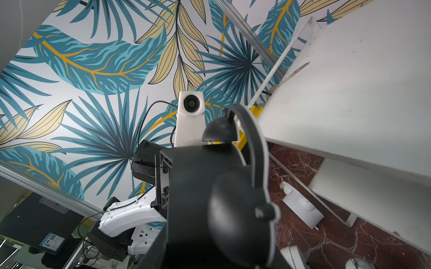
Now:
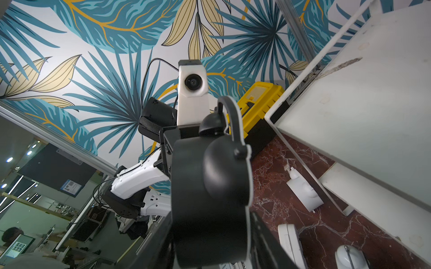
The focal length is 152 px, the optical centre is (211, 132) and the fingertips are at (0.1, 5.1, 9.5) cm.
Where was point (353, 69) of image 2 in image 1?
[305, 73]
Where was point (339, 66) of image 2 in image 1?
[294, 72]
